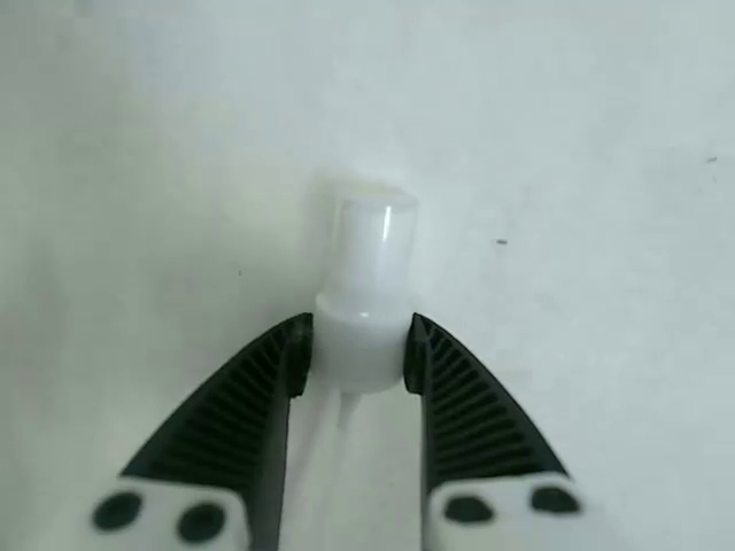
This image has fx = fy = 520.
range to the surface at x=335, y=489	16.5 cm.
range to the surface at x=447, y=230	14.0 cm.
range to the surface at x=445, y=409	10.1 cm.
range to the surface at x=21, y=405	16.3 cm.
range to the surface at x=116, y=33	12.5 cm.
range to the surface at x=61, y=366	15.8 cm.
